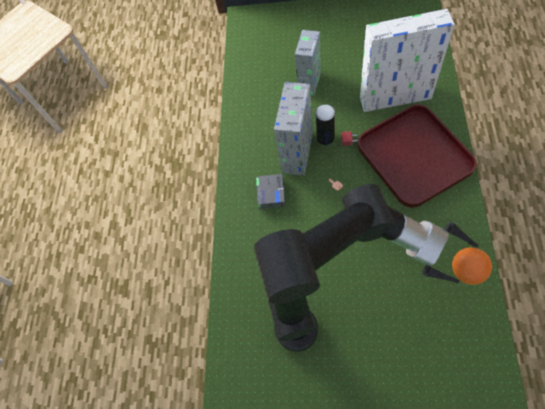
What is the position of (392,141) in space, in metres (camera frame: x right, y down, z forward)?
(0.352, -0.184, 1.370)

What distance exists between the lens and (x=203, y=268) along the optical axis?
2257 millimetres

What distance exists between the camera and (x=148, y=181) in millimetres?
2505

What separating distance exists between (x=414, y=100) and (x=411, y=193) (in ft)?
1.033

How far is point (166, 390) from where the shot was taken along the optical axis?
2.033 metres

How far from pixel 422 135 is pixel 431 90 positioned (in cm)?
14.1

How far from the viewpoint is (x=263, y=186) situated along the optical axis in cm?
132.1

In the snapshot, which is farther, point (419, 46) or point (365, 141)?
point (365, 141)

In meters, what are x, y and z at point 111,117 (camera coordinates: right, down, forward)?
(-0.944, -0.511, 2.726)

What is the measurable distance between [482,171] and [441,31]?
1.324m

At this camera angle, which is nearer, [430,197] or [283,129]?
[283,129]

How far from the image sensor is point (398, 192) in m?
1.275

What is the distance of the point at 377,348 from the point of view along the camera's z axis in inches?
44.48

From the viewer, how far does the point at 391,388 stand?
42.88 inches

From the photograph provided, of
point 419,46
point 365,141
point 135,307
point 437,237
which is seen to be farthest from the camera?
point 135,307

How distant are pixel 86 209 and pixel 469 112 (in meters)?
2.095

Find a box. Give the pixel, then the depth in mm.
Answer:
(270, 191), 1312 mm

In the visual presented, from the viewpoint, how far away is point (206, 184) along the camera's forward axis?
245.8 centimetres

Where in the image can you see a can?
[325,124]
